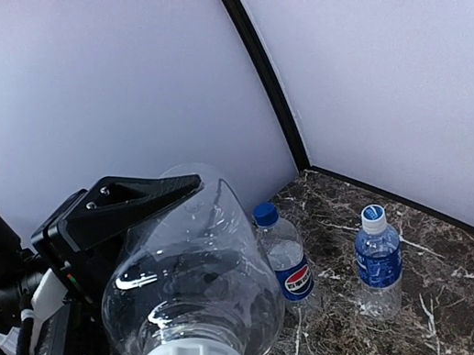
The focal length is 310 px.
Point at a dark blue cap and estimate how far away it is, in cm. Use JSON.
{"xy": [265, 213], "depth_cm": 39.0}
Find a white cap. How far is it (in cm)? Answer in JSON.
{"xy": [375, 224], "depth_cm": 32.6}
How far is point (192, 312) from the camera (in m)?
0.10
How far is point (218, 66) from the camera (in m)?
0.67
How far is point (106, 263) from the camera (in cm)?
18.6
